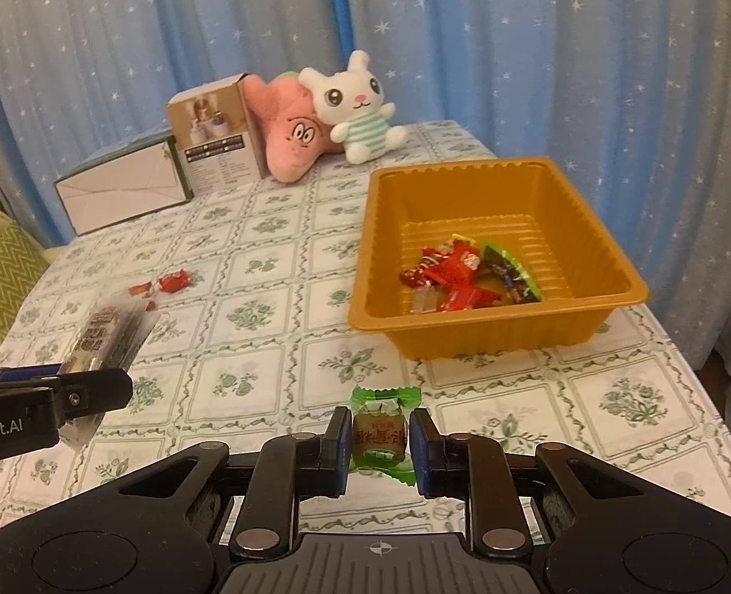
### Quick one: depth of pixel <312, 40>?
72.3 cm.

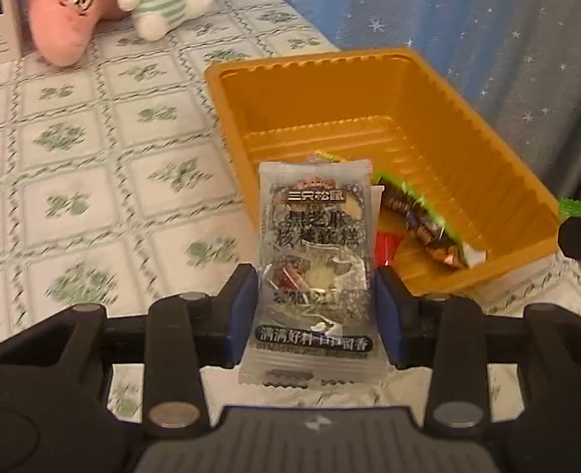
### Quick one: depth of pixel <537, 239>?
32.6 cm.

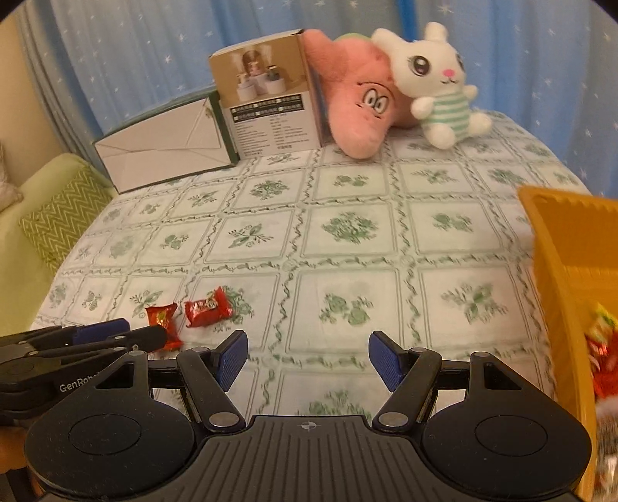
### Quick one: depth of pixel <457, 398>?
13.6 cm.

